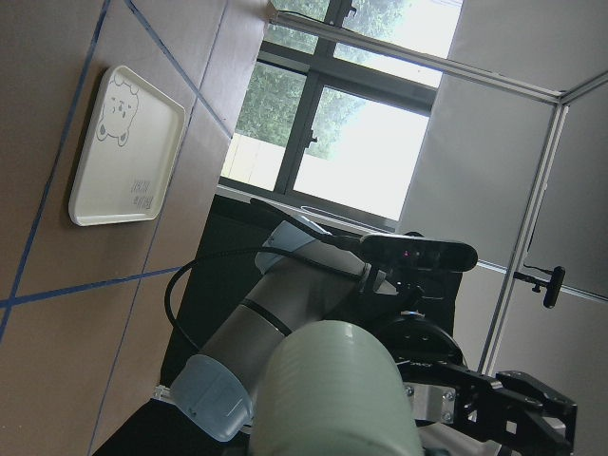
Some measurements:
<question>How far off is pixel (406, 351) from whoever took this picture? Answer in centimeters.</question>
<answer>Around 33 centimeters.</answer>
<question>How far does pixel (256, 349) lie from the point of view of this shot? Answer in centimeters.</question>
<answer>Maybe 37 centimeters.</answer>
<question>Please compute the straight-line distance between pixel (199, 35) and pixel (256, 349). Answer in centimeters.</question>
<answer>Looks like 68 centimeters.</answer>
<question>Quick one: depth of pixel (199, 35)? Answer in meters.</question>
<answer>It's about 0.84 meters away.</answer>
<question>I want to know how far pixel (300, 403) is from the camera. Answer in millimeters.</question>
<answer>Roughly 156 millimeters from the viewpoint.</answer>
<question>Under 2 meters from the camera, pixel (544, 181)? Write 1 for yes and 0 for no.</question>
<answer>1</answer>
